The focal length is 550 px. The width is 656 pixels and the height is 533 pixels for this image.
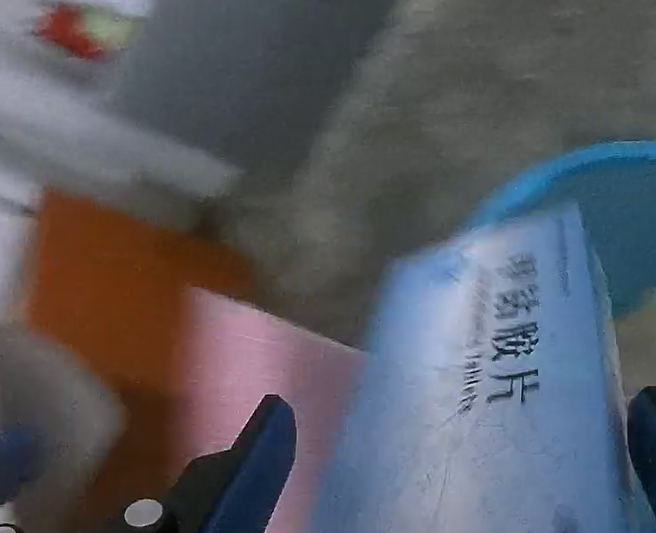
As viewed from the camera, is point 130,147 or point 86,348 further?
point 130,147

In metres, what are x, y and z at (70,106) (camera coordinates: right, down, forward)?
(-0.511, -0.296, 0.950)

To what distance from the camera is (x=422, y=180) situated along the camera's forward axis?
0.737 metres

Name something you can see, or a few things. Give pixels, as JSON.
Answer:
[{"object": "light blue printed box", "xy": [500, 433]}, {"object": "pink box", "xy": [268, 379]}]

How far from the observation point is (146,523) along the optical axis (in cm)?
7.4

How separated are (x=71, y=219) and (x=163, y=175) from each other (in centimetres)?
31.7

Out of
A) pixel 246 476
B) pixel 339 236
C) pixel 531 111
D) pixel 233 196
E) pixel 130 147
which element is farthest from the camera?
pixel 233 196

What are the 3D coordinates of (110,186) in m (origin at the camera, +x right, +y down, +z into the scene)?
(-0.471, -0.165, 1.100)

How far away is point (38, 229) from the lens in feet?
2.530

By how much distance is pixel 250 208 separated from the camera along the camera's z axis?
1111 mm

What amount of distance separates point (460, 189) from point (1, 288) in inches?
40.02

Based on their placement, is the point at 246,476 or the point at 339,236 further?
the point at 339,236

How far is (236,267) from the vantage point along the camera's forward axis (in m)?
1.082

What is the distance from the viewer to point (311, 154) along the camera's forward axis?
3.204 feet

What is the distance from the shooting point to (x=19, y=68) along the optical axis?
0.878m

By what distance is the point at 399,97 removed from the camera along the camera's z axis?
834 millimetres

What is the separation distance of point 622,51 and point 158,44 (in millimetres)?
651

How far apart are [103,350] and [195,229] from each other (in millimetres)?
641
